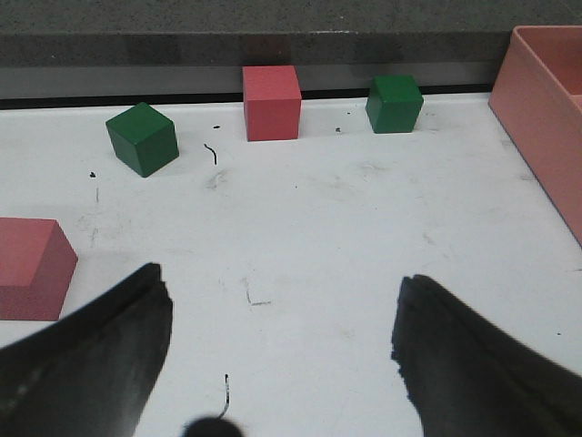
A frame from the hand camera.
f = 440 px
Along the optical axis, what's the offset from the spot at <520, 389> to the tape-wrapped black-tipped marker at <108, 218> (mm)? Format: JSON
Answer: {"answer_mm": null}
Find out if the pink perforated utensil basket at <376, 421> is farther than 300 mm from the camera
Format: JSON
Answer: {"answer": null}
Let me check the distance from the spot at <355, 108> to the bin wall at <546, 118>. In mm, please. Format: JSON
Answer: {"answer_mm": 213}
